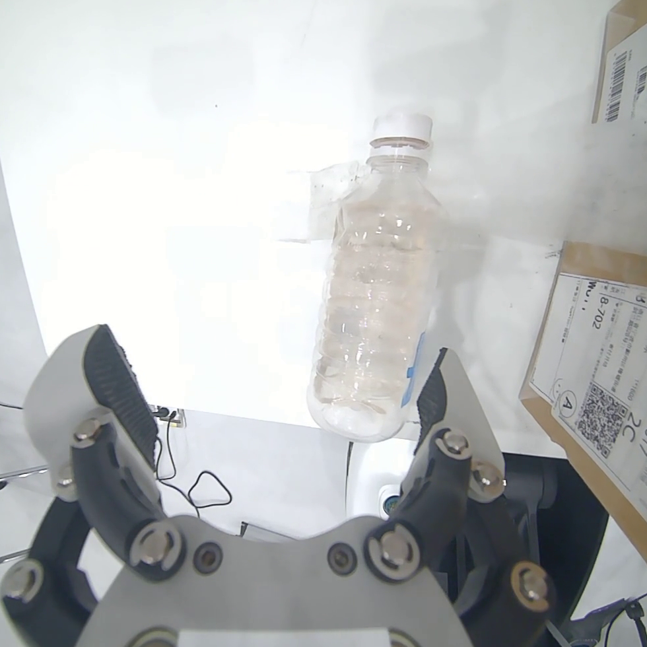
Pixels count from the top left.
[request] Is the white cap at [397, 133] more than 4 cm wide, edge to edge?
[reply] No.
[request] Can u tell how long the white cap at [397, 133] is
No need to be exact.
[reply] 3 cm.
